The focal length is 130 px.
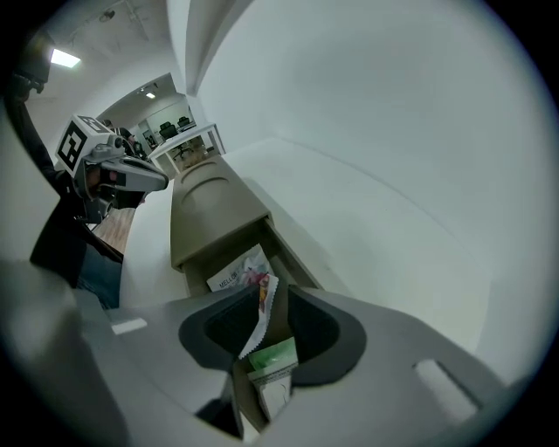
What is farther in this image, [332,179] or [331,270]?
[332,179]

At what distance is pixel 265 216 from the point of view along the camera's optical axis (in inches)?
5.78

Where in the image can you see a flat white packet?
(231, 271)

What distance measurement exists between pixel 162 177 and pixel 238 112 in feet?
2.67

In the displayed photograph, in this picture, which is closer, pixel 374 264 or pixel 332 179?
pixel 374 264

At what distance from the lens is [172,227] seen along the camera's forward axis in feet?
0.47

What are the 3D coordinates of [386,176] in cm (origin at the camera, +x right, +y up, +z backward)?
(23.3, 9.5, -22.8)

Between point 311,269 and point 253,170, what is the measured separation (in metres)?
0.28

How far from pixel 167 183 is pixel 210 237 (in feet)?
0.44

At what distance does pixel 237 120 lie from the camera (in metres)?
0.77

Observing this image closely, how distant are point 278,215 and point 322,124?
0.28 meters

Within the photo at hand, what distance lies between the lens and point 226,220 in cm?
13.7

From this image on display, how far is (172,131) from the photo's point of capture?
247.1cm

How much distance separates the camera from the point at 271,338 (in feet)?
0.37

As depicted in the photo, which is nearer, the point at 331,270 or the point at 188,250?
the point at 188,250

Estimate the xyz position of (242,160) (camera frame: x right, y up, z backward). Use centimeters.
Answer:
(-11.2, 19.5, -39.2)

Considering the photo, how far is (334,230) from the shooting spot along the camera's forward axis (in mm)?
191

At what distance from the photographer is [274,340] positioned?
111 mm

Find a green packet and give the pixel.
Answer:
(272, 360)
